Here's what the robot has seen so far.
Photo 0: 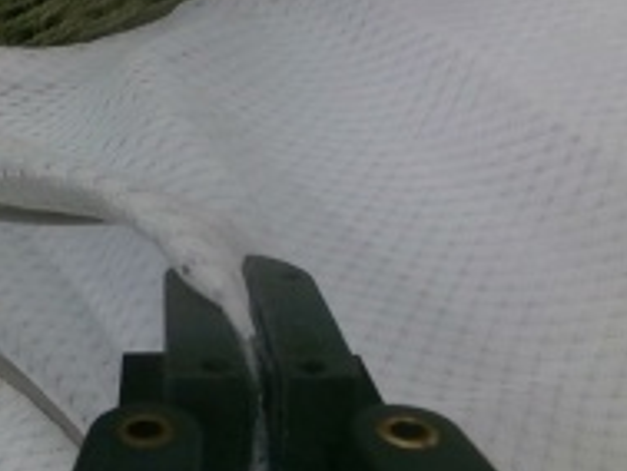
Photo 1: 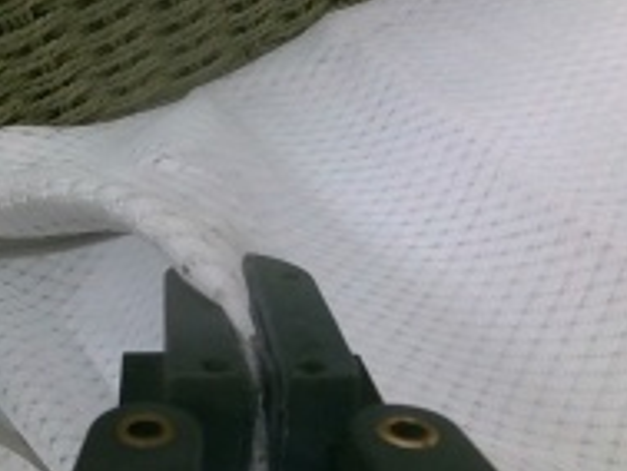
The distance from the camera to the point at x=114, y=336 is 0.22 meters.
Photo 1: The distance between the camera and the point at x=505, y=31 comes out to 0.31 meters.
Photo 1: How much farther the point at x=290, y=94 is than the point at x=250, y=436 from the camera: 0.21 meters.
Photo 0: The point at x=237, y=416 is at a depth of 0.08 meters.
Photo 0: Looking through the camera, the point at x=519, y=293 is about 0.20 meters away.
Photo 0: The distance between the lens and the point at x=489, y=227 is 0.22 meters.
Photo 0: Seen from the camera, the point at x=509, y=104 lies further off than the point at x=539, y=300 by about 0.05 meters.
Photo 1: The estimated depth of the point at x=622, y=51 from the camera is 0.29 meters.
